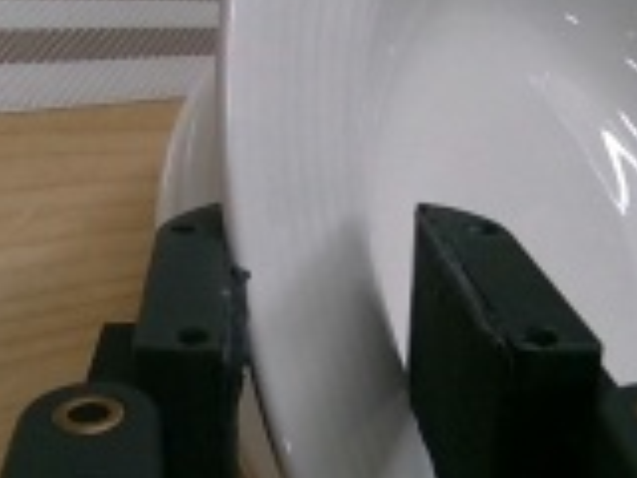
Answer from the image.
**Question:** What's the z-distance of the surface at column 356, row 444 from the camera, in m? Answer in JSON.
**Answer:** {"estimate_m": 0.093}

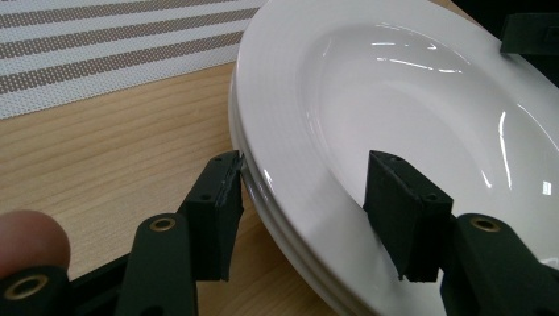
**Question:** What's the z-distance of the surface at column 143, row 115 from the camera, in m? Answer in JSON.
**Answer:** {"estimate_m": 0.148}

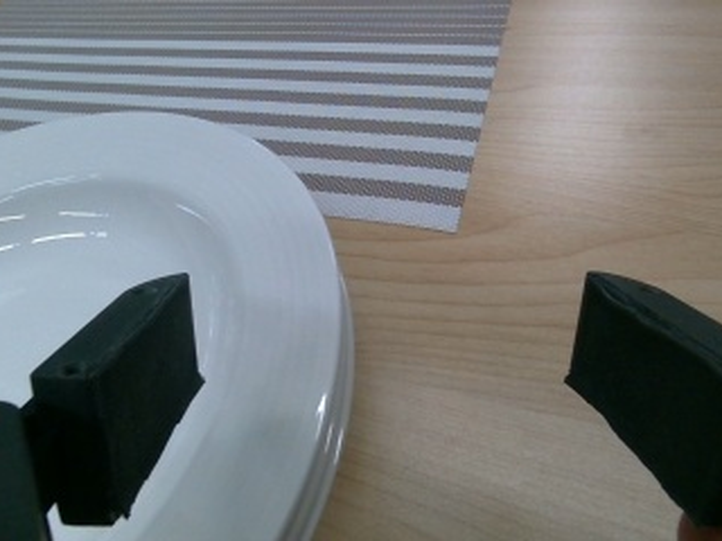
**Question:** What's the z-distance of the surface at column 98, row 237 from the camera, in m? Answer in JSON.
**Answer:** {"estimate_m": 0.183}

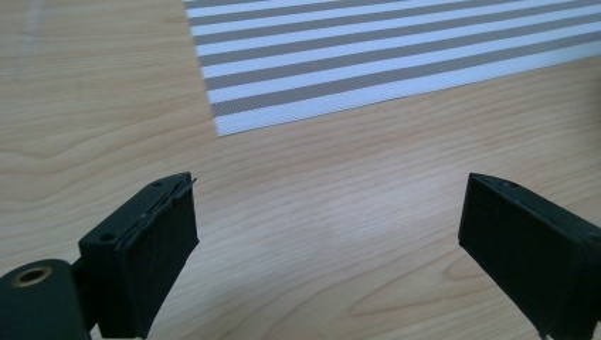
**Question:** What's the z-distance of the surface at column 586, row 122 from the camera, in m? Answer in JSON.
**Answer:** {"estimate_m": 0.207}

